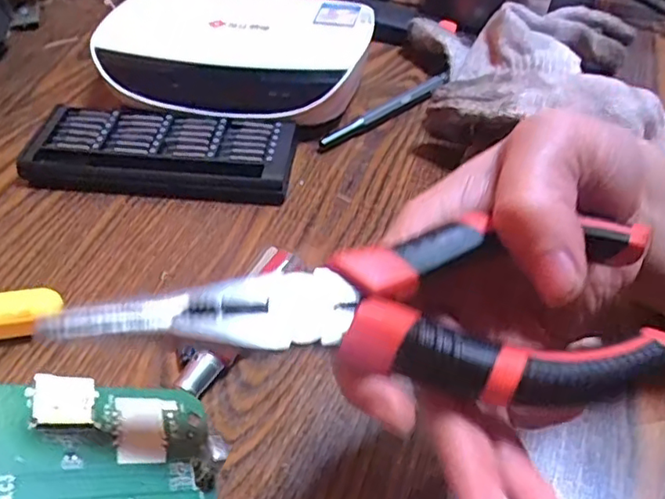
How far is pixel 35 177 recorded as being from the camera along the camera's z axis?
0.354m

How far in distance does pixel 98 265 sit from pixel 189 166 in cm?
7.9

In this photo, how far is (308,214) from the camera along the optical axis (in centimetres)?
35.0

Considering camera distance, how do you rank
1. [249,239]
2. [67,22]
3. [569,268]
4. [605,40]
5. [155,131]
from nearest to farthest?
[569,268]
[249,239]
[155,131]
[605,40]
[67,22]

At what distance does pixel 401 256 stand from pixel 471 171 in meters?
0.042

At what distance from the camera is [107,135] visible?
0.371m

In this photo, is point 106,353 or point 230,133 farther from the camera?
point 230,133

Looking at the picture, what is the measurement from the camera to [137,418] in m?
0.164

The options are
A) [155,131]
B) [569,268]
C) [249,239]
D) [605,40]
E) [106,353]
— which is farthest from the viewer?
[605,40]

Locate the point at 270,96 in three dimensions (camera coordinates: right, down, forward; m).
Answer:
(-0.038, -0.094, 0.376)

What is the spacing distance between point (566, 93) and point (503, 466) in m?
0.260

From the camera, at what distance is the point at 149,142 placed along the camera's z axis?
0.368 m

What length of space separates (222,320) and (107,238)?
21.7 cm

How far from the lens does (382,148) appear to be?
0.395 metres

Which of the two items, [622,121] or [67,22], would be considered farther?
[67,22]

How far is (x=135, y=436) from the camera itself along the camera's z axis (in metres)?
0.161

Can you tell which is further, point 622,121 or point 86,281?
point 622,121

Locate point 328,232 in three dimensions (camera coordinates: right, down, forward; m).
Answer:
(-0.002, -0.010, 0.340)

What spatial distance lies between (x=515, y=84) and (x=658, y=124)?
0.088m

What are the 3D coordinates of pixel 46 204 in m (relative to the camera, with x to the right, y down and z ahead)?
(-0.166, -0.026, 0.352)

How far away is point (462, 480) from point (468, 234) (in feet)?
0.203

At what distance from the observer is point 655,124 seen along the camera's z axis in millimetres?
359

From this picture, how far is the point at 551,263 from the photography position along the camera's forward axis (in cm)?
14.8
